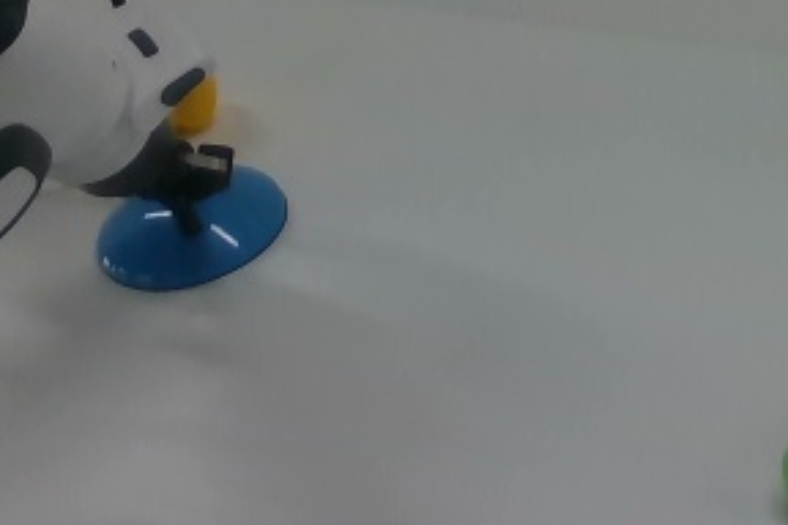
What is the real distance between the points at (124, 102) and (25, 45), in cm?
11.8
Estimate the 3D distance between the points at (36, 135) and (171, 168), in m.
0.163
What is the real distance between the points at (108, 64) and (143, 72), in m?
0.036
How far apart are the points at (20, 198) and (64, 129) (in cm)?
4.7
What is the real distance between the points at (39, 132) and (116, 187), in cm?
13.0
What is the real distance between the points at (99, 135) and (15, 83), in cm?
9.9
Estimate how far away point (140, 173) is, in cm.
106.8
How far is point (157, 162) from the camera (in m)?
1.078
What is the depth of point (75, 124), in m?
0.966
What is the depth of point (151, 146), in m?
1.063
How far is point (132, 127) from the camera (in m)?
1.017
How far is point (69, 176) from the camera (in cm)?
101.7
